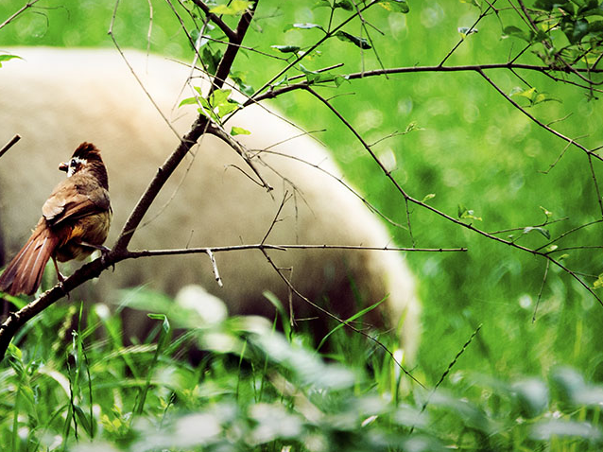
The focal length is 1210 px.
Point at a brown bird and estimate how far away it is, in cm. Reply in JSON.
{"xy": [65, 223], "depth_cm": 153.3}
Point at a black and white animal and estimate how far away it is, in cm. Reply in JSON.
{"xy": [129, 153], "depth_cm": 250.1}
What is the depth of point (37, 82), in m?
2.517
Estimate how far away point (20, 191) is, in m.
2.409
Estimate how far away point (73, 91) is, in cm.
254.1
